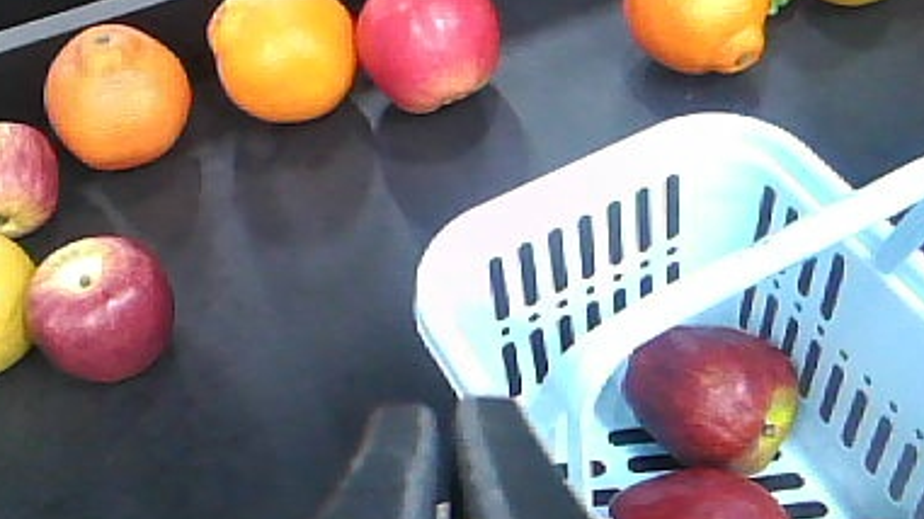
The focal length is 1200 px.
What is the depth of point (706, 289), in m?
0.38
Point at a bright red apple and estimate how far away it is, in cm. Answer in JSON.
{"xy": [100, 294], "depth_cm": 64.8}
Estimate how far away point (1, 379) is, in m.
0.69
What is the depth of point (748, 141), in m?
0.56
